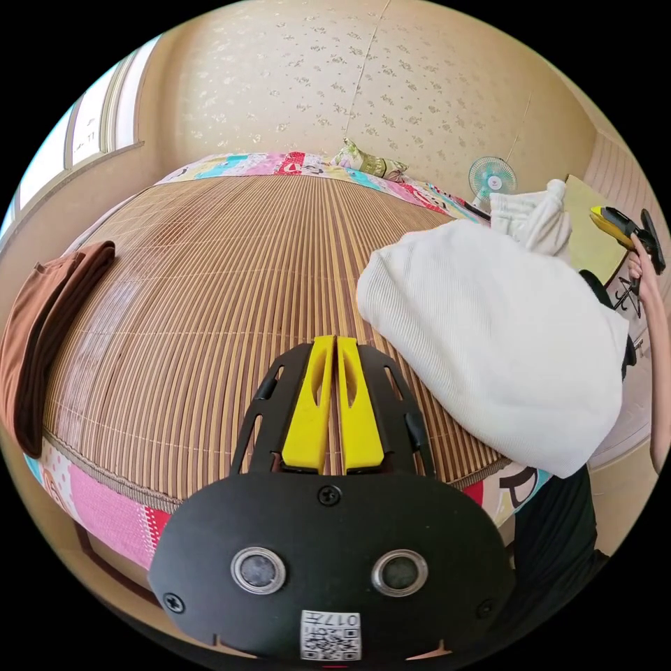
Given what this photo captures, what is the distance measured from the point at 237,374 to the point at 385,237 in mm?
385

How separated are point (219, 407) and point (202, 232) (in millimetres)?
336

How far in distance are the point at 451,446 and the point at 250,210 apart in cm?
53.2

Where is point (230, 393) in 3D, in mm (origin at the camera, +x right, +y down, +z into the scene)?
(-91, 43, 151)

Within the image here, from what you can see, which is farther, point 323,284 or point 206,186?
point 206,186

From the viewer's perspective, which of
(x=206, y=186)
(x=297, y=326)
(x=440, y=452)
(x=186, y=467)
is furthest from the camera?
(x=206, y=186)

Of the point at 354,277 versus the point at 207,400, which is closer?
the point at 207,400

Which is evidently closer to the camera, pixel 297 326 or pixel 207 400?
pixel 207 400

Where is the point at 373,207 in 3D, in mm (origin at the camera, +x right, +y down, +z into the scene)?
(107, -401, 504)

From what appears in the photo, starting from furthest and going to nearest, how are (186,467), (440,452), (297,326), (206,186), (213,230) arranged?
(206,186) > (213,230) > (297,326) > (440,452) > (186,467)

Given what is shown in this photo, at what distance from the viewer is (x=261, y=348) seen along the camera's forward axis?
18.2cm

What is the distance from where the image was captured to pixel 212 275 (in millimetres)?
224

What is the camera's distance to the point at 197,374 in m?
0.152

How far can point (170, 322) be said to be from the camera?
17.3cm

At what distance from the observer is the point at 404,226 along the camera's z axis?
0.466 metres

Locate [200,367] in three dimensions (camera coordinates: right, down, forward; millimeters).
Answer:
(-127, 22, 156)

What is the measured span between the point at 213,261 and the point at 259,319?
5.60 inches

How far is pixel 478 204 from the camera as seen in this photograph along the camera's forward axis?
1128 millimetres

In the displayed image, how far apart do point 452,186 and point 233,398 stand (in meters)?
2.015

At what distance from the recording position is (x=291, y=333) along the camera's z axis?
20.0cm

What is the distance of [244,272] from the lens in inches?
9.36

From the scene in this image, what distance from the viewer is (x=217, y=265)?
0.773 feet

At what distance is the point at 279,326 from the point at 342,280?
0.116 meters
